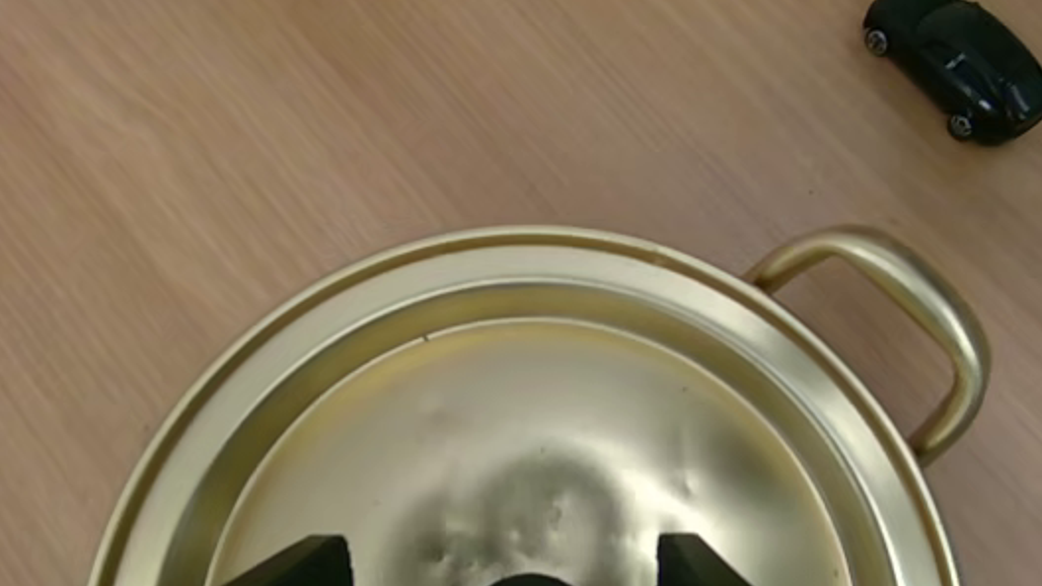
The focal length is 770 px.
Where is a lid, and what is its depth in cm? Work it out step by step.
Position in the image: (490, 407)
Edges: (107, 537), (944, 537)
Size in the image = 944 - 107 = 837 px
Real size ≈ 16.7 cm
Distance = focal length · real size / size in the image = 770 · 16.7 / 837 = 15.4 cm
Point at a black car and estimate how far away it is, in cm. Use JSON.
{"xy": [942, 38], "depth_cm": 24.8}
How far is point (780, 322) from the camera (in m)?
0.163
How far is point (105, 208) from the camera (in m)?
0.250
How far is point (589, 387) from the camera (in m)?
0.165
